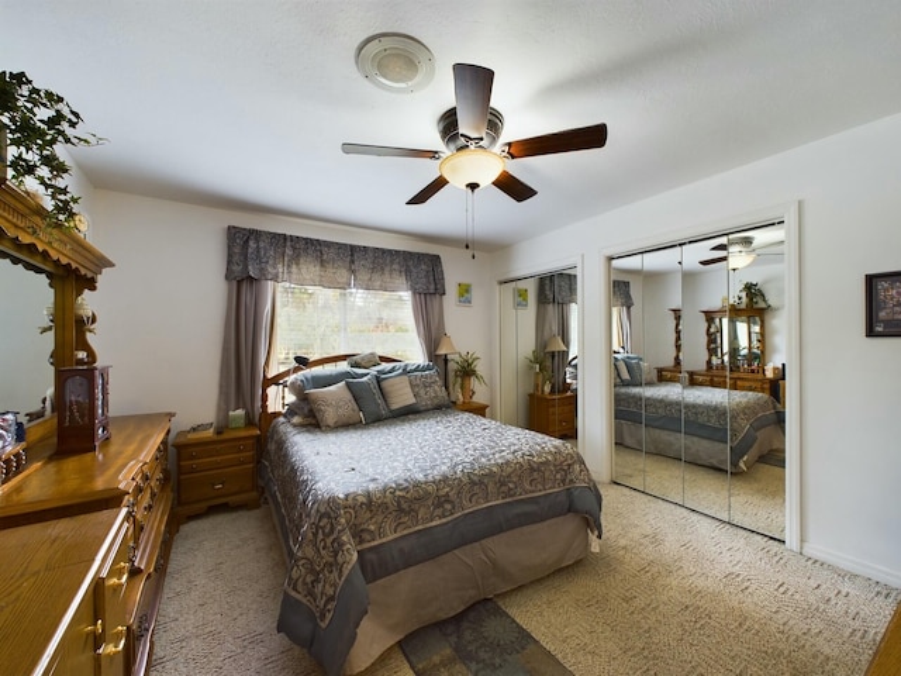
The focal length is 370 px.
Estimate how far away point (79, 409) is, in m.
1.613
